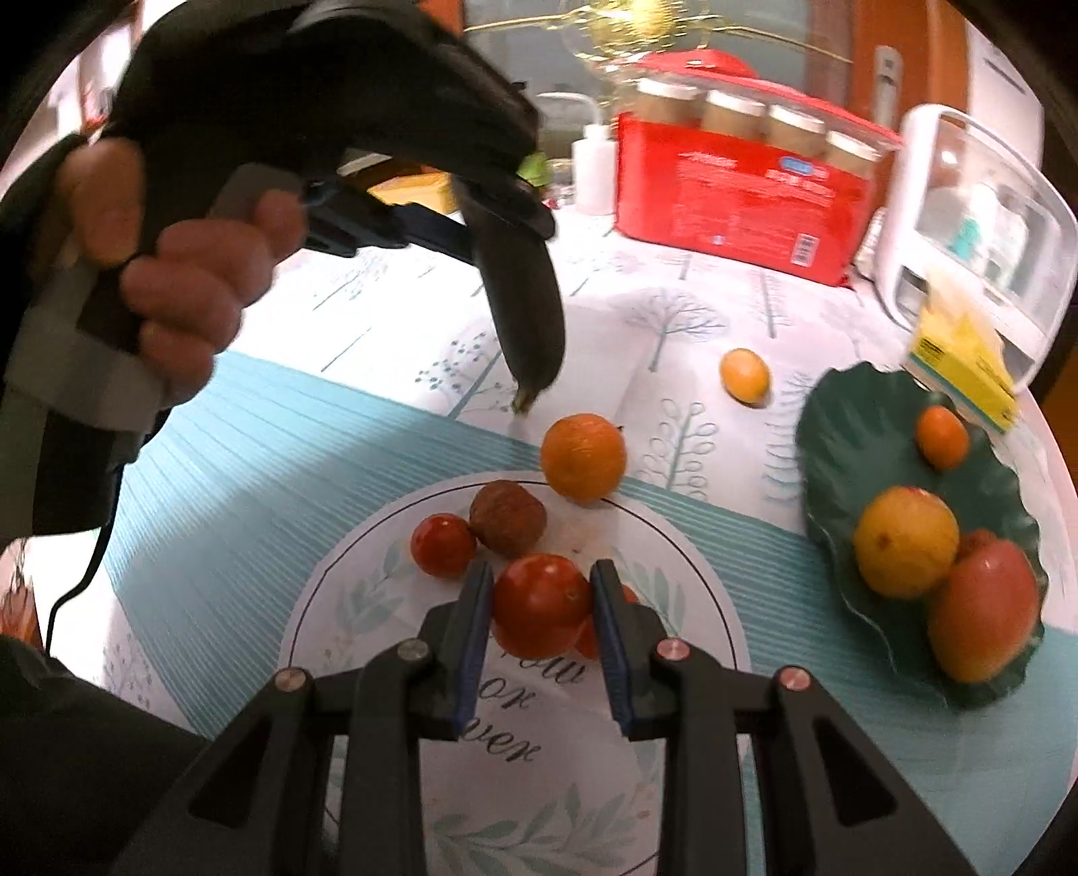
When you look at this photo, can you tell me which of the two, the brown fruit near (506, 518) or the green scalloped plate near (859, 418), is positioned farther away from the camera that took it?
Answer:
As for the brown fruit near (506, 518) and the green scalloped plate near (859, 418), the farther away is the green scalloped plate.
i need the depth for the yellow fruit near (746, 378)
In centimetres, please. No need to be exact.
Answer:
The yellow fruit near (746, 378) appears at a camera distance of 22 cm.
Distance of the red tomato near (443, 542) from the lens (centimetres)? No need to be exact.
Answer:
The red tomato near (443, 542) sits 16 cm from the camera.
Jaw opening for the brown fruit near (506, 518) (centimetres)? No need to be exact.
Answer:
The estimated width of the brown fruit near (506, 518) is 3 cm.
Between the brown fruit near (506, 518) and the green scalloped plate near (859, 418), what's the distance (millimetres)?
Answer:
The Euclidean distance from the brown fruit near (506, 518) to the green scalloped plate near (859, 418) measures 234 mm.
